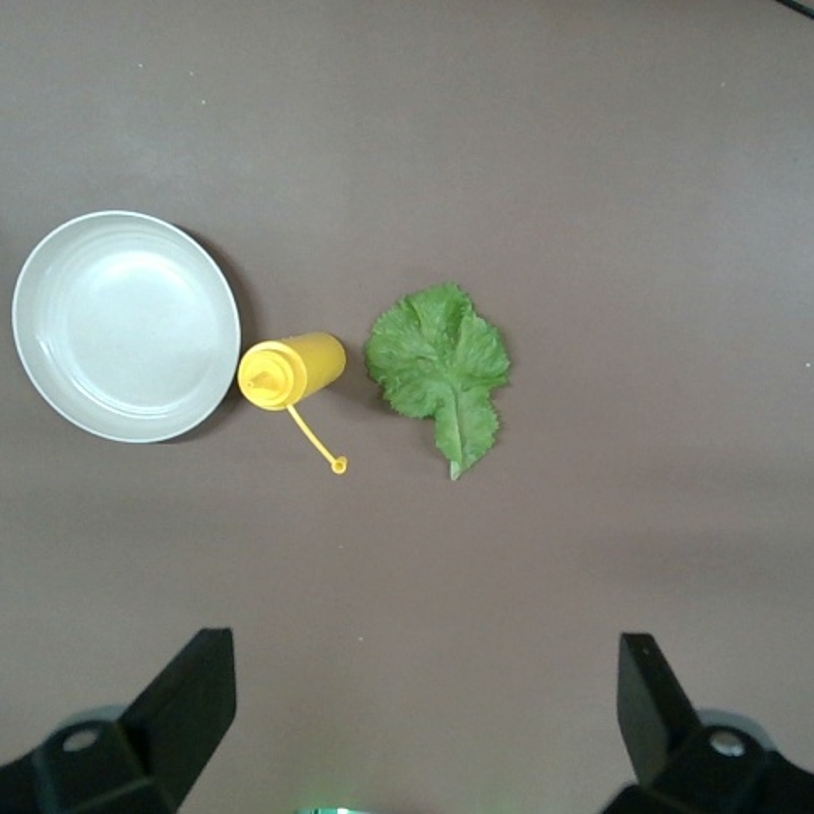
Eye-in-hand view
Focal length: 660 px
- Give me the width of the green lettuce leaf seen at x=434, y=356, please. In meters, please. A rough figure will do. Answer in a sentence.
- The true width of the green lettuce leaf seen at x=434, y=356 is 0.14 m.
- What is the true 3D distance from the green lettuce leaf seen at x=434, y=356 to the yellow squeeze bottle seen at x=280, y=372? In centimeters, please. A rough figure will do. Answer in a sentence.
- The green lettuce leaf seen at x=434, y=356 and the yellow squeeze bottle seen at x=280, y=372 sit about 17 cm from each other.
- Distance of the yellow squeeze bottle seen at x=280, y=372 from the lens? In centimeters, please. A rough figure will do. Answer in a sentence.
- The yellow squeeze bottle seen at x=280, y=372 appears at a camera distance of 43 cm.
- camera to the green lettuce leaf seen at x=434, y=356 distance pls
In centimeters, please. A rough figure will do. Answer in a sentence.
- The camera is separated from the green lettuce leaf seen at x=434, y=356 by 57 cm.
